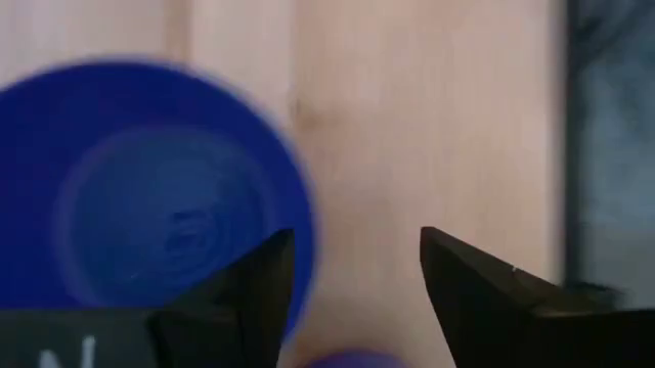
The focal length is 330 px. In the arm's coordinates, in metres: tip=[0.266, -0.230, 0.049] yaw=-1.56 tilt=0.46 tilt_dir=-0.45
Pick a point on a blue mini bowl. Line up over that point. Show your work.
Blue mini bowl: pixel (150, 182)
Spot straight below the gripper: (327, 233)
Offset right in the picture ≈ -0.080 m
Offset up in the picture ≈ 0.025 m
Picture right, in the arm's axes = (cos(yaw), sin(yaw)) = (cos(-1.56), sin(-1.56)) = (0.011, -1.000)
Picture up, in the arm's axes = (-sin(yaw), cos(yaw)) = (1.000, 0.011)
Move = offset right × picture right + offset up × picture up = -0.080 × (0.011, -1.000) + 0.025 × (1.000, 0.011) = (0.024, 0.080) m
Goal = tip + move = (0.266, -0.230) + (0.024, 0.080) = (0.290, -0.150) m
Length of the move = √(0.024² + 0.080²) = 0.084 m
Lined up to begin with (within 0.02 m)? 0.084 ≥ 0.02, so no
